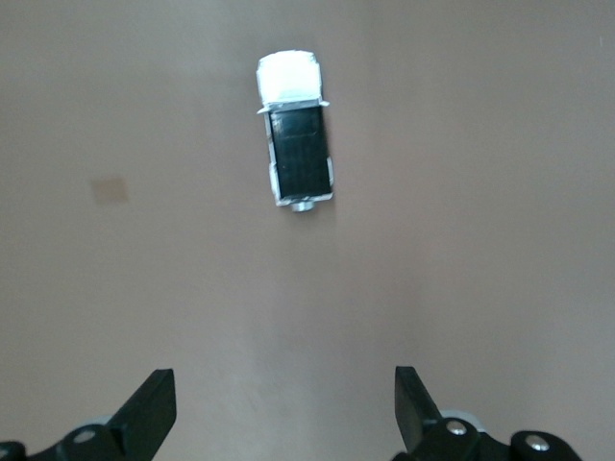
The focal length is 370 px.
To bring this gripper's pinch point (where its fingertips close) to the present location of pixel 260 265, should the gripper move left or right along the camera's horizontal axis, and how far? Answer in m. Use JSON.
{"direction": "left", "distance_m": 0.037}

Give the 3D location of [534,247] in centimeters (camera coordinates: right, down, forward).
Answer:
(22.7, 1.3, 37.3)

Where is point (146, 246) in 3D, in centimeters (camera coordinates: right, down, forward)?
(-15.1, 1.1, 34.3)

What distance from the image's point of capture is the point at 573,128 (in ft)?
1.177

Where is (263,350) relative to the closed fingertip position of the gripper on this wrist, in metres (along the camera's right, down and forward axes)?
(-0.036, 0.051, 0.202)

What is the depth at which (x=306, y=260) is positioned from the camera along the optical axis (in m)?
0.357

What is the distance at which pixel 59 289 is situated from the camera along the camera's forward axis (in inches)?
13.46

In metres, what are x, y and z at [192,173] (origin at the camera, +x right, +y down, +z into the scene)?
(-0.107, -0.056, 0.337)

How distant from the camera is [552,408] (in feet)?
1.318

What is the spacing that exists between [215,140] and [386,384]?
0.963ft

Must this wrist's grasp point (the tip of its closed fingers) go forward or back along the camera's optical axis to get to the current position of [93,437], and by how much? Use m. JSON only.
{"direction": "back", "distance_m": 0.061}

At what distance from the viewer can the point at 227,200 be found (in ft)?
1.125

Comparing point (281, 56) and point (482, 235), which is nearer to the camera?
point (281, 56)

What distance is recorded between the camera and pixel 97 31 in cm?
31.4

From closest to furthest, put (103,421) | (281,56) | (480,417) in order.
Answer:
1. (281,56)
2. (103,421)
3. (480,417)

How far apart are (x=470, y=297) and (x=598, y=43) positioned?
10.55 inches

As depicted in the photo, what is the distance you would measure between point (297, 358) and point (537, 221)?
10.88 inches

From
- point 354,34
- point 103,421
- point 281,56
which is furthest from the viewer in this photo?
point 103,421

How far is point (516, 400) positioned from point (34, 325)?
49.2cm

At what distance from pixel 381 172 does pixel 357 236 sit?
0.064 m

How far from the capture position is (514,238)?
1.215ft

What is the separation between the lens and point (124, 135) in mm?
328

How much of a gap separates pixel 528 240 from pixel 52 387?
0.488m

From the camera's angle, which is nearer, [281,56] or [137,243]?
[281,56]

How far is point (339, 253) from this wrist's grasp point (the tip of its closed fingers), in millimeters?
203

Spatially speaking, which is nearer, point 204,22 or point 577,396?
point 204,22

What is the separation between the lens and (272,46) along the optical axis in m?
0.327
